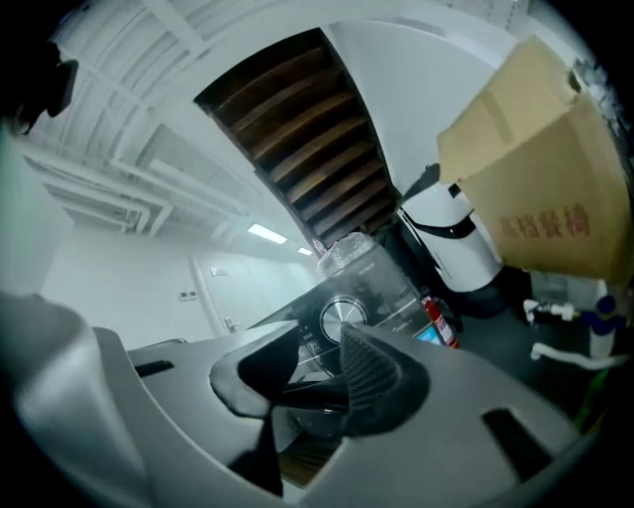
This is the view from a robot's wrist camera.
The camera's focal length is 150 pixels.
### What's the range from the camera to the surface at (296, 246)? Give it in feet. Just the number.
14.8

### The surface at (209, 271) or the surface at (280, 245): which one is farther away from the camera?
surface at (280, 245)

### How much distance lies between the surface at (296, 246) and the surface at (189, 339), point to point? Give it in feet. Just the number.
12.0

